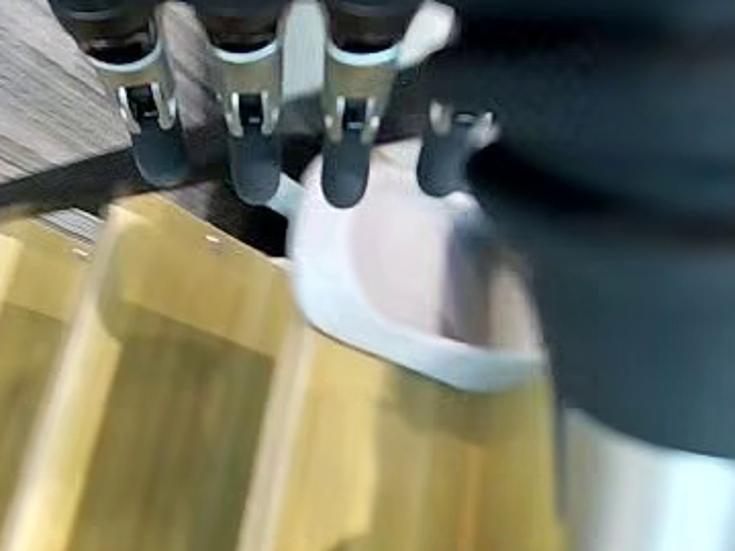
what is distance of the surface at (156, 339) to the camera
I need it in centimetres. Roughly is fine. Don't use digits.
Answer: forty-one centimetres
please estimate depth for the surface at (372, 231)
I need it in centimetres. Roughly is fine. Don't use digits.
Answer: twenty-seven centimetres
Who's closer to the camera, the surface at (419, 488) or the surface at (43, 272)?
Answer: the surface at (419, 488)
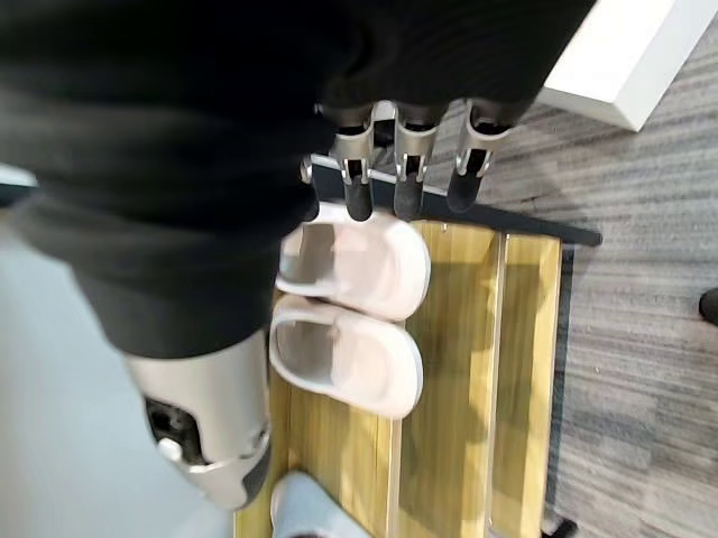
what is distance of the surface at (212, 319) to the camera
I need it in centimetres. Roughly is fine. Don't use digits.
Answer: five centimetres
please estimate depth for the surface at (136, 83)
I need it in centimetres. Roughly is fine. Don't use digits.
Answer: four centimetres
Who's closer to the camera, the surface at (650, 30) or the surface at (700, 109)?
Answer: the surface at (650, 30)
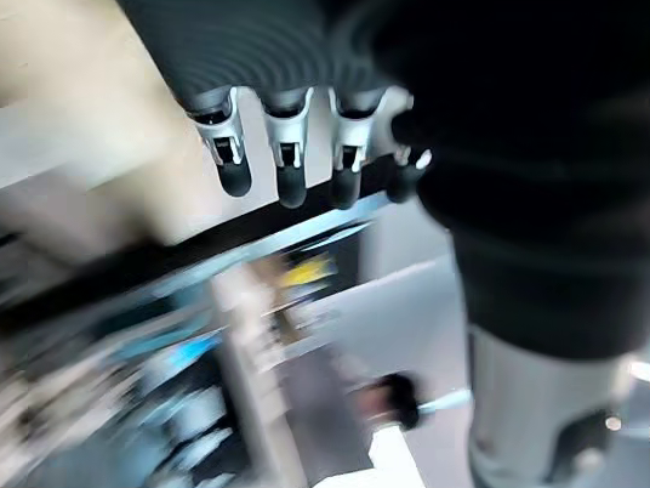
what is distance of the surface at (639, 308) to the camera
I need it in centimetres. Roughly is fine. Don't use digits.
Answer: seven centimetres
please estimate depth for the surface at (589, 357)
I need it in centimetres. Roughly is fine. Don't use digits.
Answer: eight centimetres
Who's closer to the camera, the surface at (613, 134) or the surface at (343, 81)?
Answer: the surface at (613, 134)
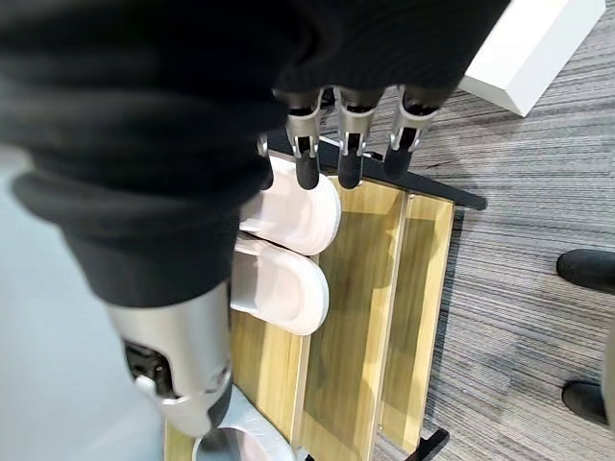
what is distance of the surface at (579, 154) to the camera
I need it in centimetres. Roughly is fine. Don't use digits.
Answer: fifty centimetres
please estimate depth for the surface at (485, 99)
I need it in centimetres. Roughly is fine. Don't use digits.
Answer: fifty-seven centimetres
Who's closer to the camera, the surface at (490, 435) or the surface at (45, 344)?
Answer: the surface at (45, 344)
